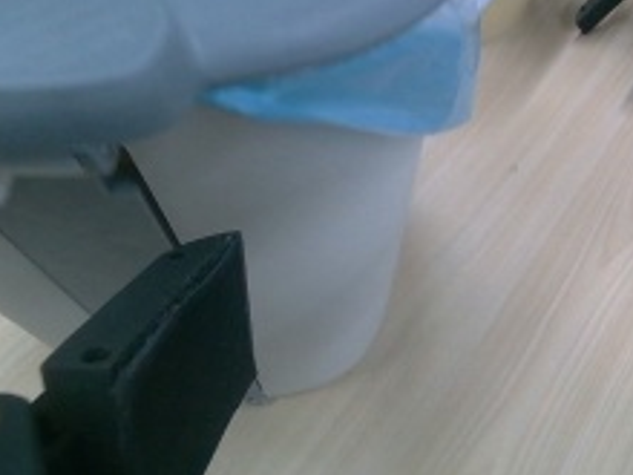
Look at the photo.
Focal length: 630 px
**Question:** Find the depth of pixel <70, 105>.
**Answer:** About 0.093 m.

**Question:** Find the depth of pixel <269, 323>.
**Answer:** About 0.229 m.

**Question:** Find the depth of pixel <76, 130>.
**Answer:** About 0.096 m.

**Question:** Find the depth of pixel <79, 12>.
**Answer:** About 0.098 m.

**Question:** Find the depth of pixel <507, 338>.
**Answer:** About 0.333 m.

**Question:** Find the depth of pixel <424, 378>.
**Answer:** About 0.326 m.

